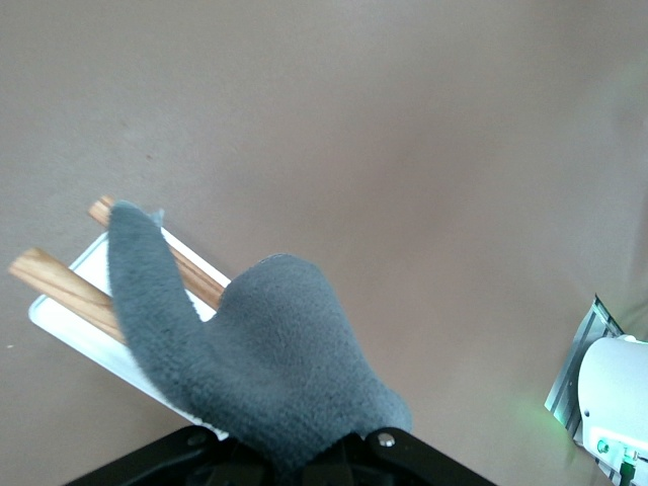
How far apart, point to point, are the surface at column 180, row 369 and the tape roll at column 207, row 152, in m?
No tape roll visible
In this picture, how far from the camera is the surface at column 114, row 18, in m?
0.316 metres
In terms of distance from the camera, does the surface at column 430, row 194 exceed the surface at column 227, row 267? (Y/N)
Y
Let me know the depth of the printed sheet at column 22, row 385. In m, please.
Not in frame
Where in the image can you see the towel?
column 263, row 353
